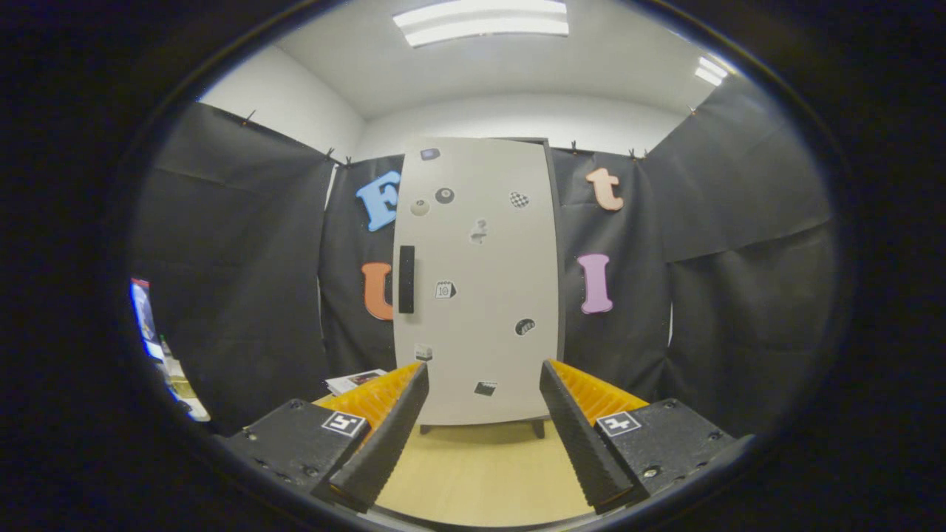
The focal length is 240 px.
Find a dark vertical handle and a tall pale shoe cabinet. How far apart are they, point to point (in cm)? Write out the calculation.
Dark vertical handle: pixel (406, 279), depth: about 45.1 cm
Tall pale shoe cabinet: pixel (480, 295), depth: about 48.7 cm
Offset across the image: about 14.7 cm
Depth offset = 48.7 - 45.1 = 3.6 cm
Total distance = sqrt(offset across the image^2 + depth offset^2) = sqrt(14.7^2 + 3.6^2) = 15.1 cm
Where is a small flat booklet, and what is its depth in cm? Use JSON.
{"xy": [355, 380], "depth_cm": 72.3}
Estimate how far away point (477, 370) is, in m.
0.47
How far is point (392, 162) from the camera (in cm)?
120.3
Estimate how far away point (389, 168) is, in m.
1.20
